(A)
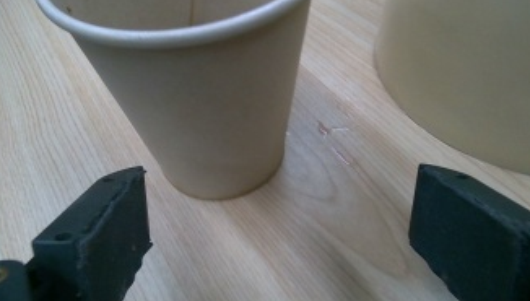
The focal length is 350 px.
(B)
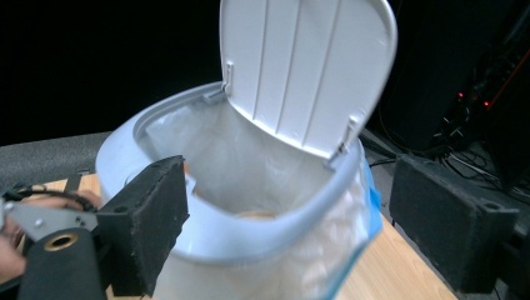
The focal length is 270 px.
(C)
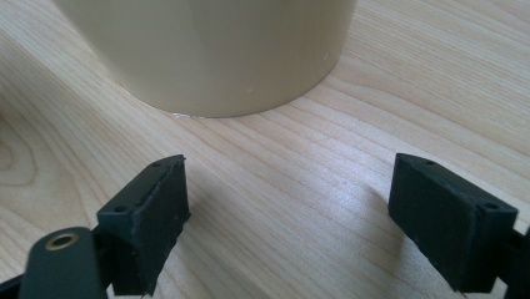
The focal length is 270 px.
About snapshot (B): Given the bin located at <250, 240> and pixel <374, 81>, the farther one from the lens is pixel <374, 81>.
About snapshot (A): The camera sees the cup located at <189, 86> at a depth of 81 millimeters.
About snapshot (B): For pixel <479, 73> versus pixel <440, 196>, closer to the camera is pixel <440, 196>.
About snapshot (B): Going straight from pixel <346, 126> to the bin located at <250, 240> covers 128 millimeters.
